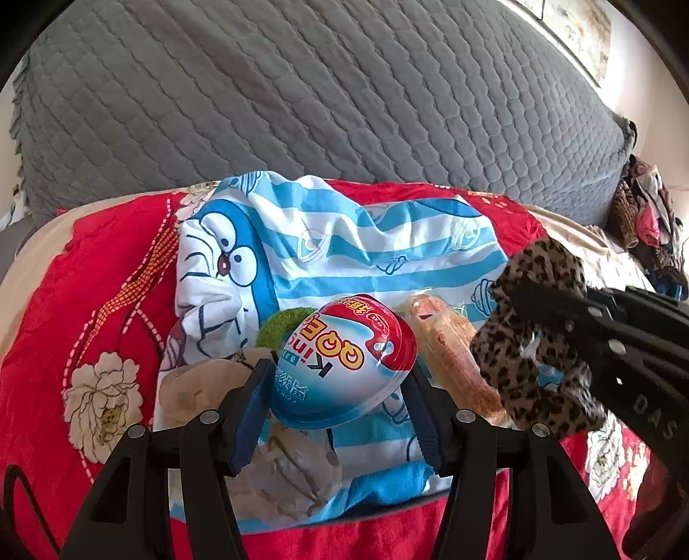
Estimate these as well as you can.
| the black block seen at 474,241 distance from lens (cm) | No black block visible |
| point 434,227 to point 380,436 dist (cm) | 18.3 |
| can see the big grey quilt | True |
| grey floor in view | False |
